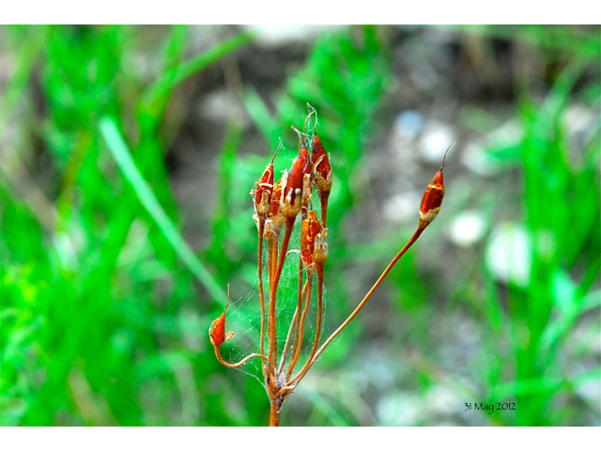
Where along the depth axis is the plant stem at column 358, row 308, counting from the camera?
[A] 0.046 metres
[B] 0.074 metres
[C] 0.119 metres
C
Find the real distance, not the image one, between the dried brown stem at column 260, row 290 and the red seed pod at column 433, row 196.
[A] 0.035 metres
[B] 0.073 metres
A
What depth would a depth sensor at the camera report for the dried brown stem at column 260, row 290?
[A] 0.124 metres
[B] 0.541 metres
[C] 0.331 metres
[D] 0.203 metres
A
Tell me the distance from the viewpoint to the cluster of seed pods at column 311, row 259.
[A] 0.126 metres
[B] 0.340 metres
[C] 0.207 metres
A
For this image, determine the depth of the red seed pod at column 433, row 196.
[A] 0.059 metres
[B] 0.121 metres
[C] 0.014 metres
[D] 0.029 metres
B
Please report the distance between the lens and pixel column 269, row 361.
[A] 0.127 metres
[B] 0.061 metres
A
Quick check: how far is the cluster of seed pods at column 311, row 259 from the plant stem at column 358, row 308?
0.013 metres
